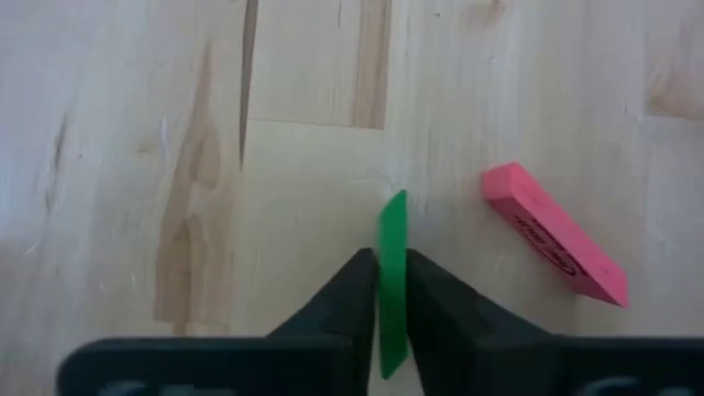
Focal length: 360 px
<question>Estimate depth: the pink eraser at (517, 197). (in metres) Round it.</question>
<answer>0.10 metres or so.</answer>
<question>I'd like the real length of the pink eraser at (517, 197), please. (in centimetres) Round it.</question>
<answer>Roughly 5 centimetres.</answer>
